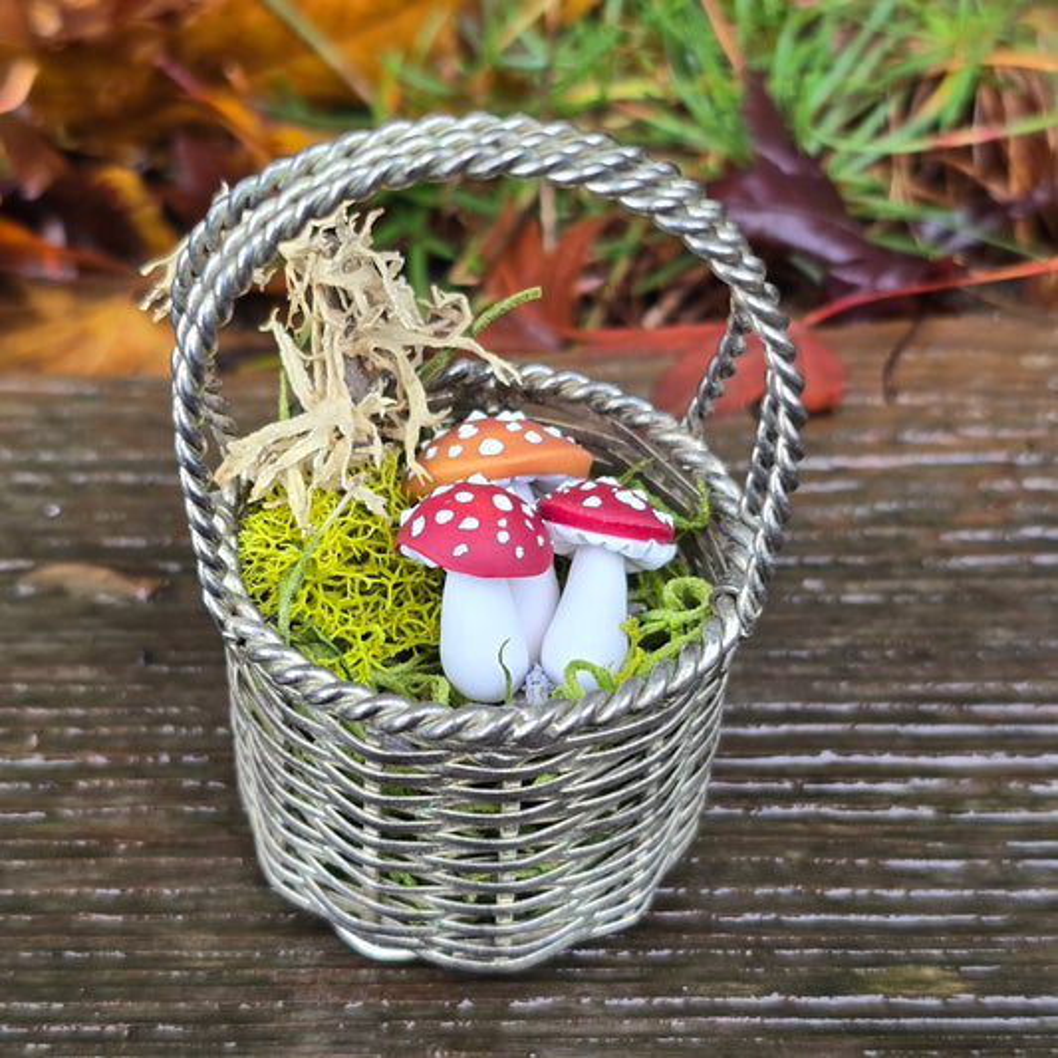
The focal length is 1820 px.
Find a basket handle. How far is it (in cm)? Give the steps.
Location: (475, 155)
Endpoints: (183, 257), (785, 322)
Size in the image = √((785 - 183)² + (322 - 257)²) = 605 px
Real size ≈ 5.7 cm
Depth = focal length × real size / size in the image = 1820 × 5.7 / 605 = 17.1 cm
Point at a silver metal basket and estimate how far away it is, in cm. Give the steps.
Location: (483, 771)
Endpoints: (477, 967), (489, 116)
Size in the image = √((489 - 477)² + (967 - 116)²) = 851 px
Real size ≈ 8.6 cm
Depth = focal length × real size / size in the image = 1820 × 8.6 / 851 = 18.4 cm
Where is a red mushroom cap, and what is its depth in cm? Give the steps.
Location: (475, 532)
Endpoints: (401, 523), (550, 544)
Size in the image = √((550 - 401)² + (544 - 523)²) = 150 px
Real size ≈ 1.5 cm
Depth = focal length × real size / size in the image = 1820 × 1.5 / 150 = 18.2 cm
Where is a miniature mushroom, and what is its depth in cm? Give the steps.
Location: (513, 471)
Endpoints: (481, 411), (538, 656)
Size in the image = √((538 - 481)² + (656 - 411)²) = 252 px
Real size ≈ 2.7 cm
Depth = focal length × real size / size in the image = 1820 × 2.7 / 252 = 19.5 cm
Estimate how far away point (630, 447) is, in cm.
21.7
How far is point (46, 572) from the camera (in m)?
0.243
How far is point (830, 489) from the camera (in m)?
0.261
